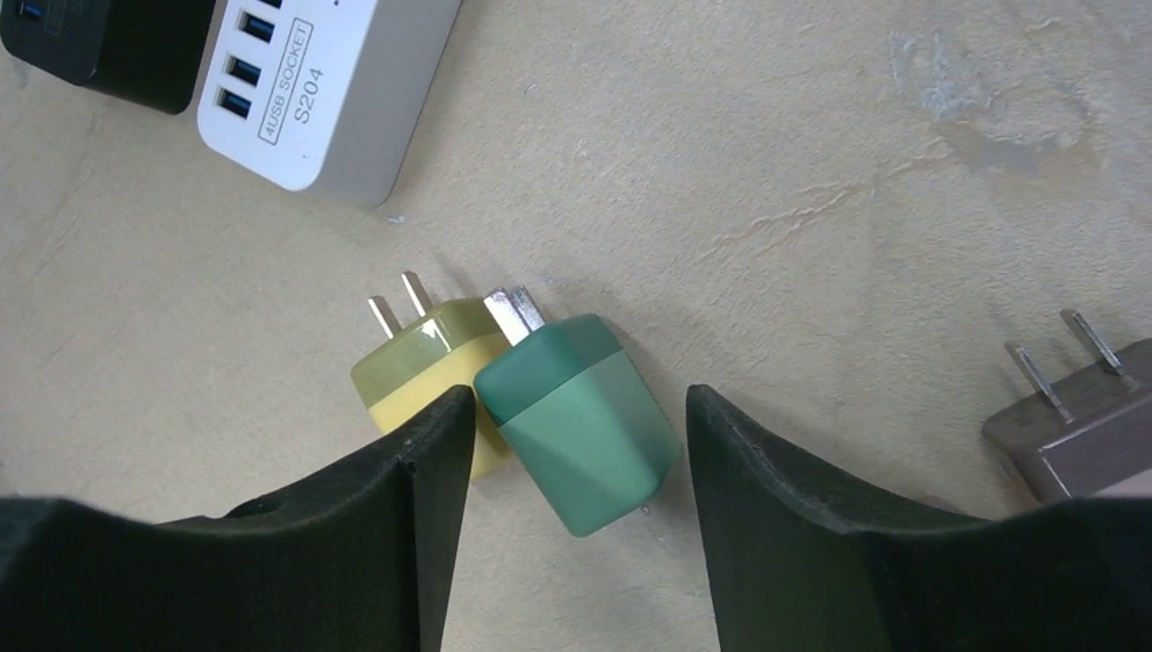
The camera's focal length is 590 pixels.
**Set the gripper width for the green adapter seen at 561,390: how wide is it? A rough figure will do.**
Around 4 centimetres.

**How far into the scene is the yellow plug, counting from the camera? A rough figure will do.**
Around 16 centimetres.

